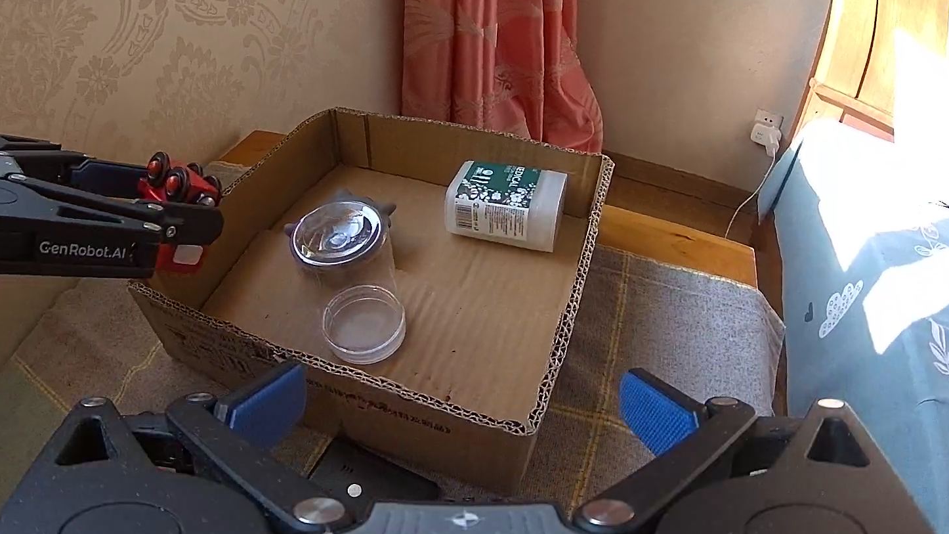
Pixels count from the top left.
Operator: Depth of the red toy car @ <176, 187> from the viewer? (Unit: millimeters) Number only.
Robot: 202
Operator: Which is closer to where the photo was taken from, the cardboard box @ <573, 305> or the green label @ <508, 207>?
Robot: cardboard box
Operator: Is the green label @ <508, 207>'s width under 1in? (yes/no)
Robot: no
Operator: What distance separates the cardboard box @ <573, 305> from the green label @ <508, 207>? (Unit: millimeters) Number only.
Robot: 116
